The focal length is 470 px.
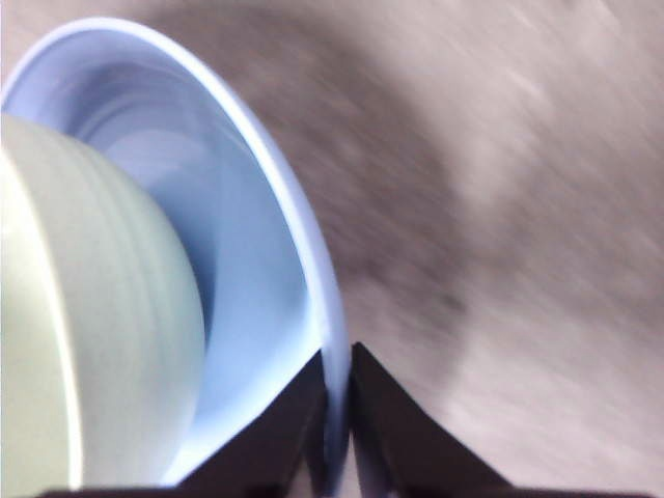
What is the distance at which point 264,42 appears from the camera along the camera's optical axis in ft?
0.48

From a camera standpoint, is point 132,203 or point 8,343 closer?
point 132,203

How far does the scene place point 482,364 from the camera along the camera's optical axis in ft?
0.43

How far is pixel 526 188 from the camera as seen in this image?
0.12 meters

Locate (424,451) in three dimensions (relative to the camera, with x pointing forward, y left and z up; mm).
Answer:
(74, -13, -32)

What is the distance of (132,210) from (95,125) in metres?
0.06

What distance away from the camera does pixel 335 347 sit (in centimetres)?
9.8

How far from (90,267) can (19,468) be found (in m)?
0.10

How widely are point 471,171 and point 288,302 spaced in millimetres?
61

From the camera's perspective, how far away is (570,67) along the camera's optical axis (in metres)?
0.11

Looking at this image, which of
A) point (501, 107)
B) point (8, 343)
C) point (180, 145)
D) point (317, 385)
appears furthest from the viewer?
point (8, 343)

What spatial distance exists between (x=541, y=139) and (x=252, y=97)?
0.09 meters

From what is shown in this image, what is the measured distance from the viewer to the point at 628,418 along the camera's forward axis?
11.6cm

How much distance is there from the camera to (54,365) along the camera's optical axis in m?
0.17

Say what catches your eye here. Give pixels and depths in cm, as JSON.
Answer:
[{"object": "bowl", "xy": [84, 312], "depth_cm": 9.2}]

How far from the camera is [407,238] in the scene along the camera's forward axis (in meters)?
0.13

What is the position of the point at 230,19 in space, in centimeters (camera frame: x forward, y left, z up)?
(15.1, 3.5, 7.3)

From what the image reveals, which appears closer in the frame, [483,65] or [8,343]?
[483,65]
